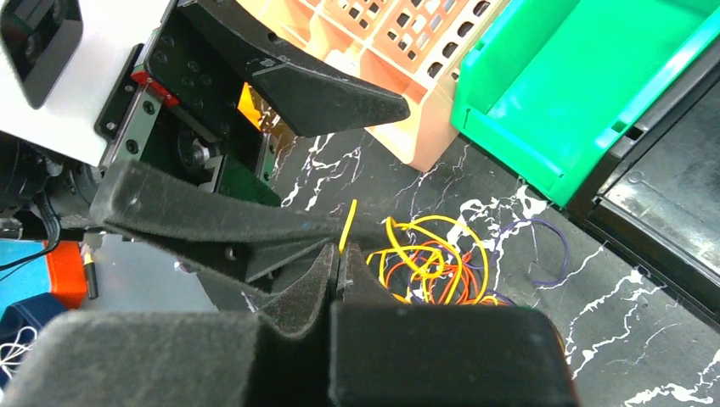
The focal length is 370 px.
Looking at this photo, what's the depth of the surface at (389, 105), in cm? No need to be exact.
21 cm
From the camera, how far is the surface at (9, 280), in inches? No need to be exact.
28 in
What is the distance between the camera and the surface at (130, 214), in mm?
118 mm
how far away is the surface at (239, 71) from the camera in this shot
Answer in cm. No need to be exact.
19 cm
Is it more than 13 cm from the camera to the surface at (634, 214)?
Yes
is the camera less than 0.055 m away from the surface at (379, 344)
Yes
